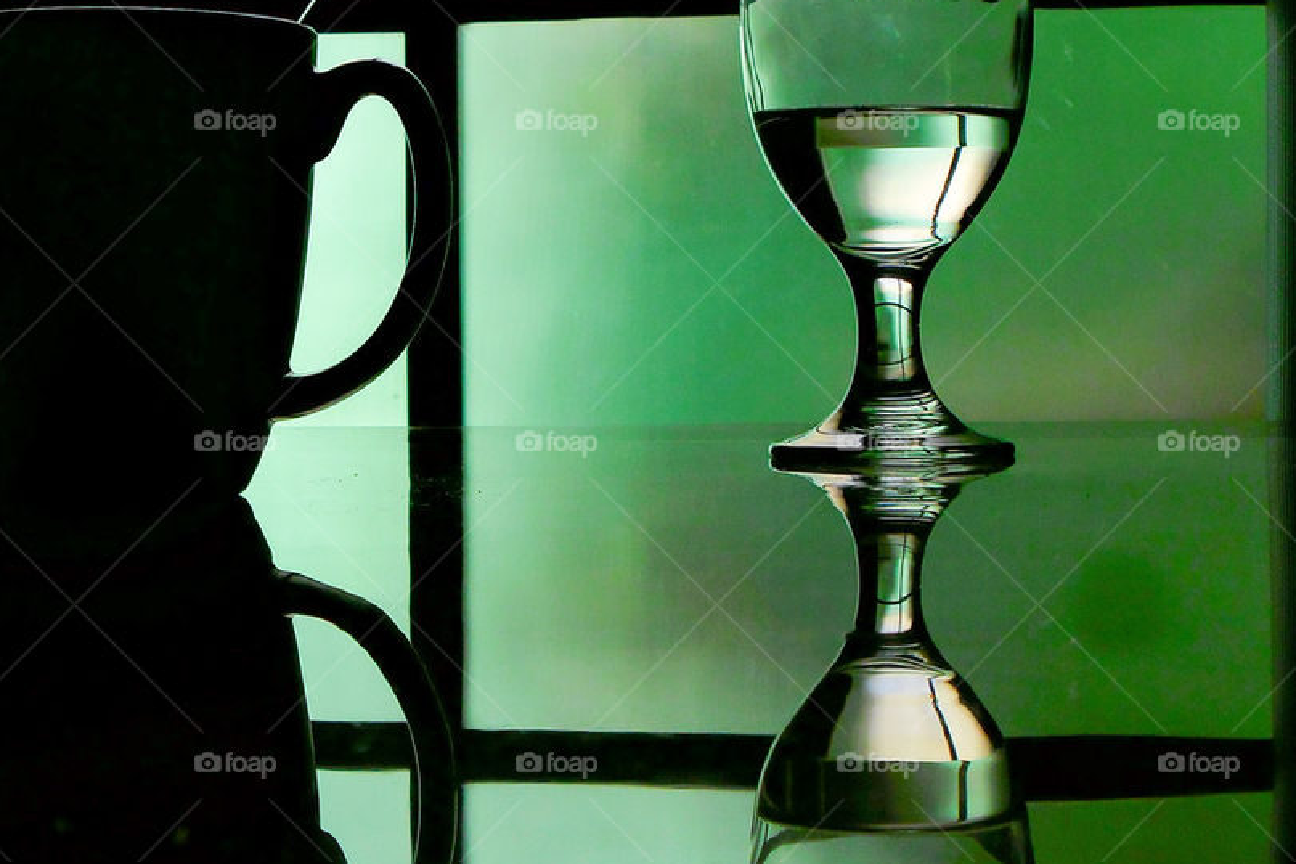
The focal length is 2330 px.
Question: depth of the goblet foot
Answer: 0.619 m

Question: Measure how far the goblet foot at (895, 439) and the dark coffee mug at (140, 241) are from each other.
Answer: 0.213 m

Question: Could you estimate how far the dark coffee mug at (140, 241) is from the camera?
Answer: 0.522 m

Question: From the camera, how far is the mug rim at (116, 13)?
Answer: 0.528 m

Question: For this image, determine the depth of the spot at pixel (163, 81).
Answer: 0.531 m

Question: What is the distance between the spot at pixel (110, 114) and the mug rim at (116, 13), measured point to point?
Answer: 0.023 m

